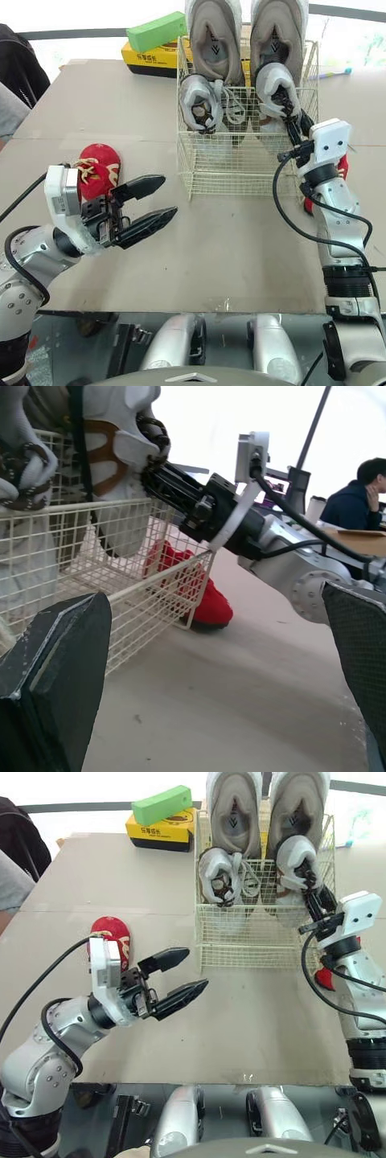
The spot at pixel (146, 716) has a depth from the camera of 26.0 centimeters.
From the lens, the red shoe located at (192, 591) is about 38.7 centimeters away.
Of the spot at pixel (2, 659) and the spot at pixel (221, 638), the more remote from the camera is the spot at pixel (221, 638).
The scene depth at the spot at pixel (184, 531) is 31.9 centimeters.
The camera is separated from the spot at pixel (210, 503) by 29.4 centimeters.
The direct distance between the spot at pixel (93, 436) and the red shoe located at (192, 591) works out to 20.1 centimeters.
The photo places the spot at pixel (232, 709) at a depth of 29.2 centimeters.
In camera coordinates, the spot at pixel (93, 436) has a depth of 25.4 centimeters.
